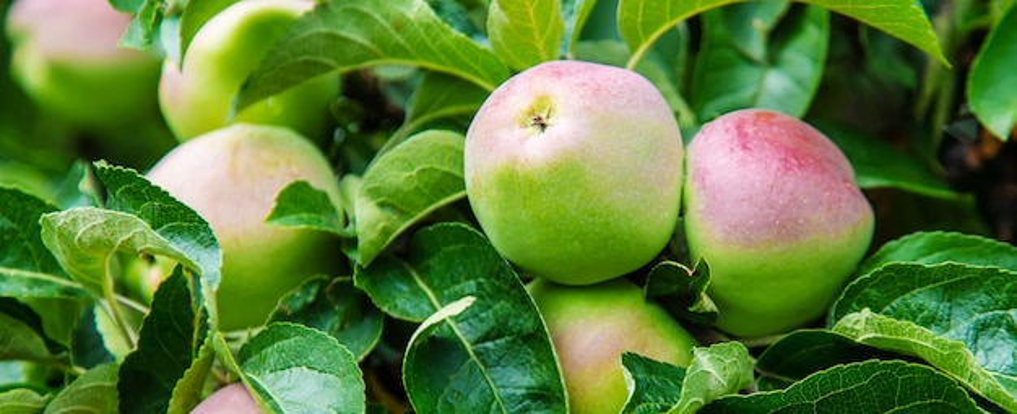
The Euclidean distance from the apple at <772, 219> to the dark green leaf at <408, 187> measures 12 centimetres.
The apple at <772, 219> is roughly 7 centimetres across.
